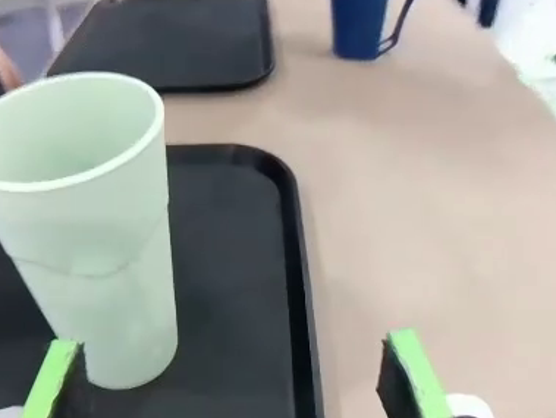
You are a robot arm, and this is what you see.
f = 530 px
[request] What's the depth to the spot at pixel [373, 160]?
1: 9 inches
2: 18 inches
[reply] 2
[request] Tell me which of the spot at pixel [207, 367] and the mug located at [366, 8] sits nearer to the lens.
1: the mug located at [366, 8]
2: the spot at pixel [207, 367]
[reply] 2
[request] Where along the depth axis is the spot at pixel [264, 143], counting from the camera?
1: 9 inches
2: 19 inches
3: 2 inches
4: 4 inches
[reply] 2
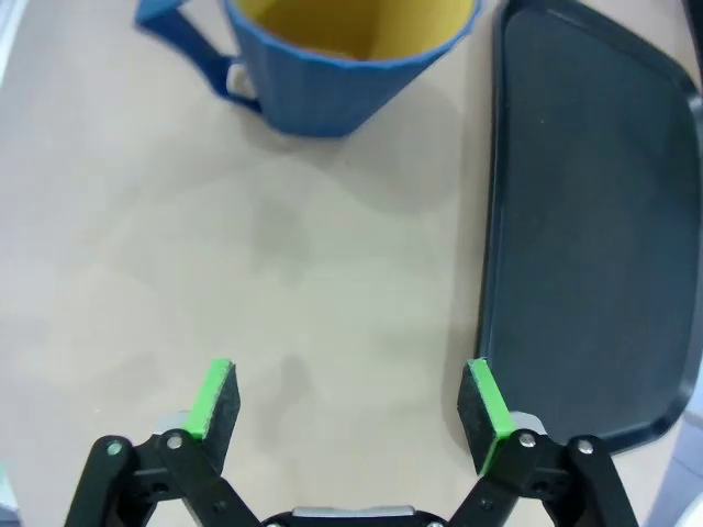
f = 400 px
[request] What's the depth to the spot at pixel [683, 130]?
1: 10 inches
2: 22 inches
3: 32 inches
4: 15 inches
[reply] 1
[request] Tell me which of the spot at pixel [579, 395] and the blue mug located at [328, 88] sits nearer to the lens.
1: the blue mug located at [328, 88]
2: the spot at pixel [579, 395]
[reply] 1
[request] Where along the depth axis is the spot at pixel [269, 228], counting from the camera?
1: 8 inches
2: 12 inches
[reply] 1
